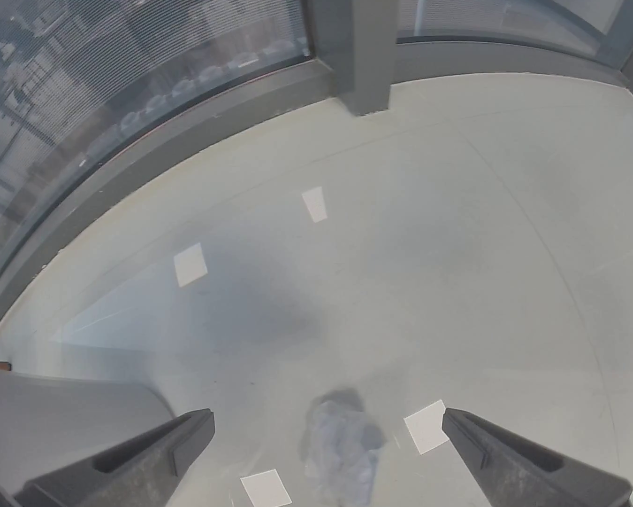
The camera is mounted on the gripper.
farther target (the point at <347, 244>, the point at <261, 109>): the point at <261, 109>
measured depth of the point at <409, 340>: 242 millimetres
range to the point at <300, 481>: 195 millimetres
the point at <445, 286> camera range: 259 millimetres
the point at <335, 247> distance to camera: 295 millimetres
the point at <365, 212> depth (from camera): 308 millimetres
